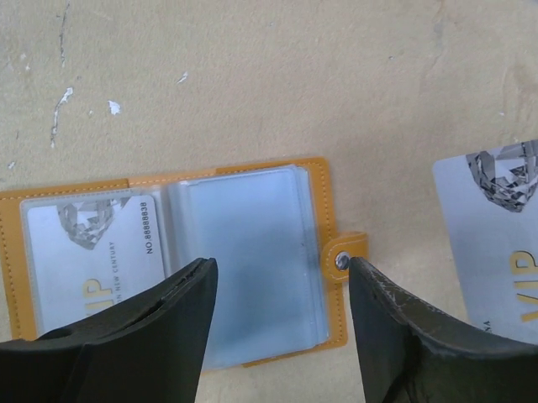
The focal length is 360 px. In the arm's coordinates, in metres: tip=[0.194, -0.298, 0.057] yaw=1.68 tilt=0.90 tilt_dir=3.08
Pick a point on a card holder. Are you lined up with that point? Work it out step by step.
Card holder: at (244, 214)
Where the gripper would land, going straight down: (270, 257)
Error right in the picture ≈ -0.014 m
Error up in the picture ≈ 0.022 m
Picture right, in the arm's axes = (cos(yaw), sin(yaw)) = (cos(1.68), sin(1.68)) = (-0.109, 0.994)
Picture up, in the arm's axes = (-sin(yaw), cos(yaw)) = (-0.994, -0.109)
Move = error right * picture right + error up * picture up = -0.014 * (-0.109, 0.994) + 0.022 * (-0.994, -0.109) = (-0.020, -0.016) m
Target = tip + move = (0.194, -0.298) + (-0.020, -0.016) = (0.174, -0.314) m
Length of the move = sqrt((-0.020)^2 + (-0.016)^2) = 0.026 m
Lined up (within 0.02 m)? 0.026 >= 0.02, so no
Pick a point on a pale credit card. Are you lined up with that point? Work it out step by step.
Pale credit card: at (95, 262)
Where the gripper would land, going straight down: (270, 257)
Error right in the picture ≈ -0.082 m
Error up in the picture ≈ -0.001 m
Picture right, in the arm's axes = (cos(yaw), sin(yaw)) = (cos(1.68), sin(1.68)) = (-0.109, 0.994)
Picture up, in the arm's axes = (-sin(yaw), cos(yaw)) = (-0.994, -0.109)
Move = error right * picture right + error up * picture up = -0.082 * (-0.109, 0.994) + (-0.001) * (-0.994, -0.109) = (0.010, -0.081) m
Target = tip + move = (0.194, -0.298) + (0.010, -0.081) = (0.204, -0.379) m
Length of the move = sqrt(0.010^2 + (-0.081)^2) = 0.082 m
Lined up (within 0.02 m)? 0.082 >= 0.02, so no
